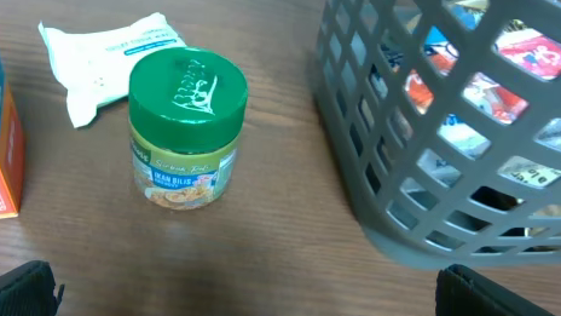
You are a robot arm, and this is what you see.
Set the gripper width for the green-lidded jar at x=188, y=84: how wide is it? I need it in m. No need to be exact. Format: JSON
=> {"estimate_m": 0.06}
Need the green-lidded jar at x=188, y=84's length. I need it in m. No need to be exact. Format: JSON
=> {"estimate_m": 0.10}
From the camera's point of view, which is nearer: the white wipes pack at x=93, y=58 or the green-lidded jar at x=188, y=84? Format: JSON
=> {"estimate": "green-lidded jar"}
